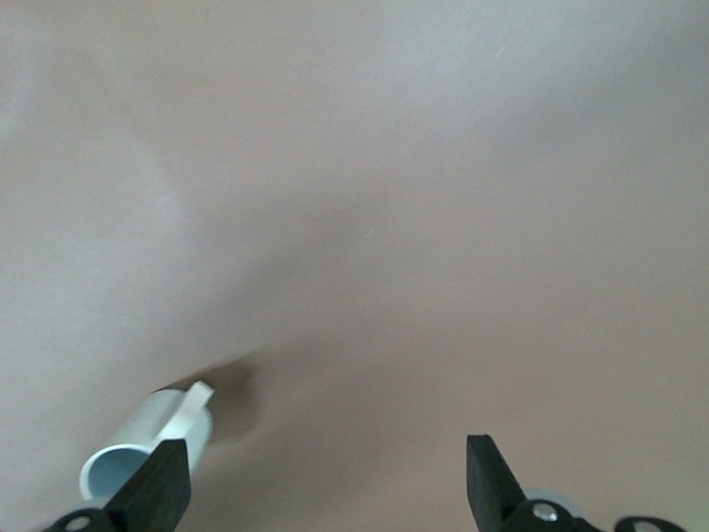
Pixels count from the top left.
- Does the cup at 139,447 lie farther from the camera than point 64,250? Return JSON.
- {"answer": false}
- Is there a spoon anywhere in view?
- No, there is no spoon in view.
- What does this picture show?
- A pale mug with a handle lies on its side on a plain, light-coloured surface, with two black gripper fingers at the bottom edge of the view.
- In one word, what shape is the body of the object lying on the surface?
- Cylindrical
